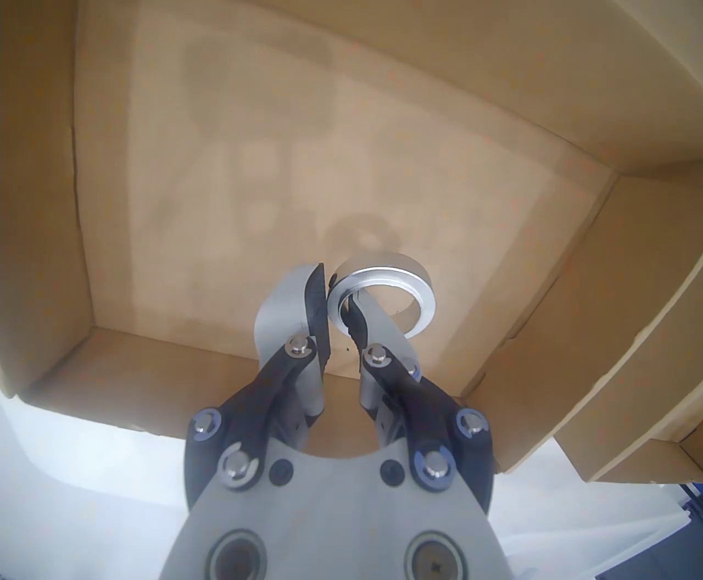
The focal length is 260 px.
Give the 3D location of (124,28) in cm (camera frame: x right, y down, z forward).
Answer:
(-10.0, -12.1, 10.7)

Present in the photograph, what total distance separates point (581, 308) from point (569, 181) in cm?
7.8

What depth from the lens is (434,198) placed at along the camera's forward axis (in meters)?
0.153

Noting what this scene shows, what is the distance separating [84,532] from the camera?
313mm

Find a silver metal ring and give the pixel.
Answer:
[385, 297]

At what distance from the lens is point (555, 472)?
328mm

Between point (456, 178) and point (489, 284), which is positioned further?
point (489, 284)

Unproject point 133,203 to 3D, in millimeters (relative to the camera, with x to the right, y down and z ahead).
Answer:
(-116, -48, 143)

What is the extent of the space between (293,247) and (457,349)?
0.148 meters

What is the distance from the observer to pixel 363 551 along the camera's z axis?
45 millimetres

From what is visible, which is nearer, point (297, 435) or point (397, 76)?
point (297, 435)

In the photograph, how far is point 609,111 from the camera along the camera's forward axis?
0.107 metres

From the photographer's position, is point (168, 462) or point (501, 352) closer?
point (501, 352)

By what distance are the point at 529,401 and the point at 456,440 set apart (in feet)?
0.500

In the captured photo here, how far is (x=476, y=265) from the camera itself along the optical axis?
173 mm

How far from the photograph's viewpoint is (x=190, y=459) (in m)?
0.062

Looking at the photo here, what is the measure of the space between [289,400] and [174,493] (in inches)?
13.05

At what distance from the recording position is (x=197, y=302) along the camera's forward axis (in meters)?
0.174
